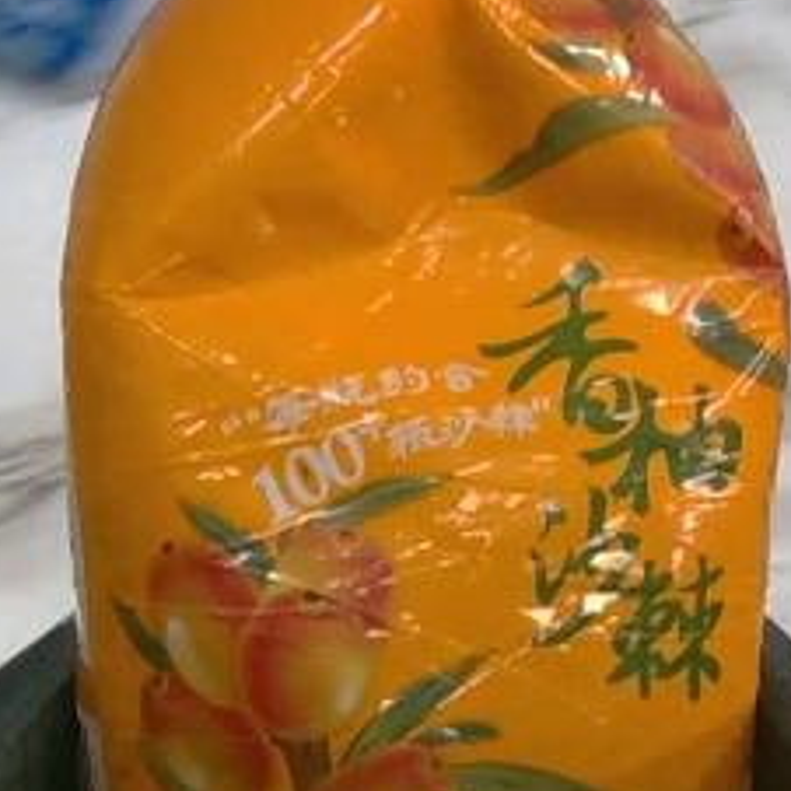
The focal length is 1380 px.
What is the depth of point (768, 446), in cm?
11.4
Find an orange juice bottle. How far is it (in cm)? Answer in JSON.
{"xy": [425, 281], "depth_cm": 10.3}
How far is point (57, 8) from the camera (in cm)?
34.0
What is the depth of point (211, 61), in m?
0.104
